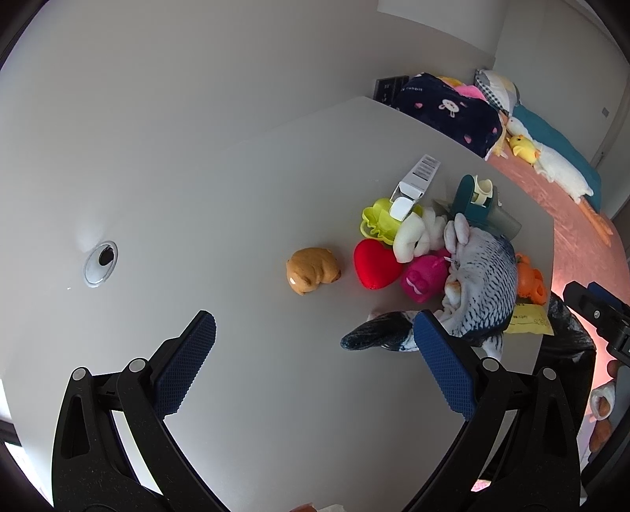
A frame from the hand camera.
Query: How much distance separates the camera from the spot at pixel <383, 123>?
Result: 39.0 centimetres
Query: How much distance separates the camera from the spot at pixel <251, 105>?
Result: 29.6 centimetres
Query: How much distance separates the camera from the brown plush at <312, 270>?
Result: 19.3 centimetres
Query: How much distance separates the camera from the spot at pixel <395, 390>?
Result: 16.7 centimetres
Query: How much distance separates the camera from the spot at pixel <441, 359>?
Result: 7.9 centimetres
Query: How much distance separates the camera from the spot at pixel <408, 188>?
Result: 21.3 centimetres
